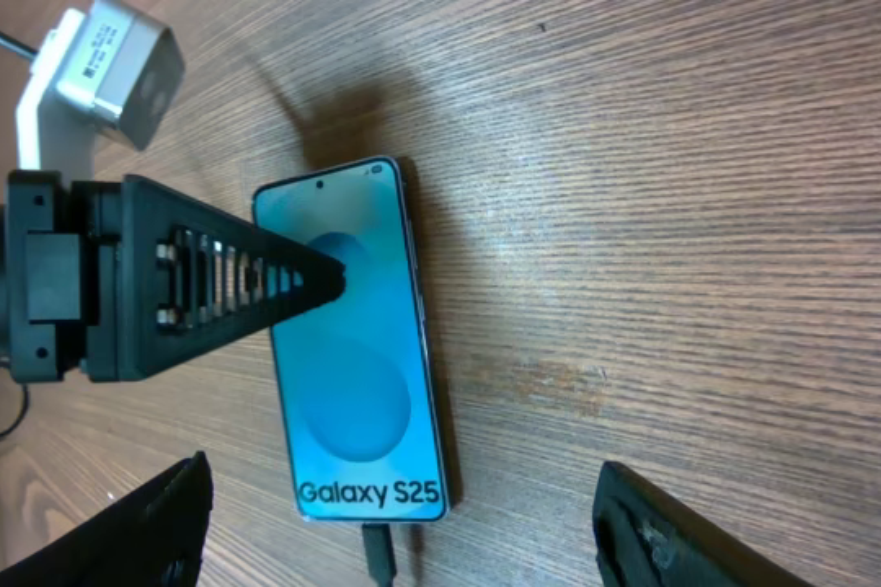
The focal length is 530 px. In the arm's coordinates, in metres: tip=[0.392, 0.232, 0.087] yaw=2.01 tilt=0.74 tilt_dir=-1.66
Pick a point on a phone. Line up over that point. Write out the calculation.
Phone: pixel (351, 359)
Going straight down, the gripper lands at: (592, 380)
Offset right in the image: about -0.093 m
Offset up in the image: about -0.004 m
Image right, in the arm's axes = (cos(yaw), sin(yaw)) = (cos(2.01), sin(2.01)) = (-0.425, 0.905)
Image up, in the arm's axes = (-sin(yaw), cos(yaw)) = (-0.905, -0.425)
Move = offset right * image right + offset up * image up = -0.093 * (-0.425, 0.905) + (-0.004) * (-0.905, -0.425) = (0.043, -0.082) m
Goal = tip + move = (0.392, 0.232) + (0.043, -0.082) = (0.435, 0.150) m
Length of the move = sqrt(0.043^2 + (-0.082)^2) = 0.093 m
Lined up before the move (within 0.02 m)? 0.093 >= 0.02, so no
